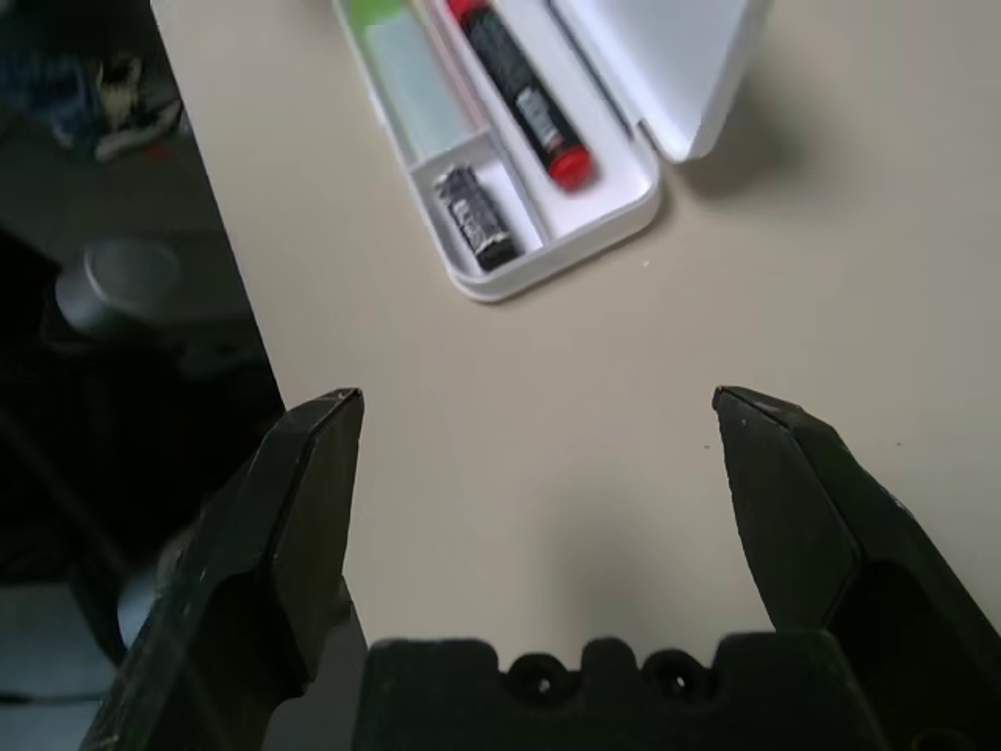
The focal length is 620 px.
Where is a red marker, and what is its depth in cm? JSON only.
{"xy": [548, 129], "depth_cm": 23.5}
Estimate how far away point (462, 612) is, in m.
0.205
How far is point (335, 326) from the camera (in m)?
0.250
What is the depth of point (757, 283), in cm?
21.2
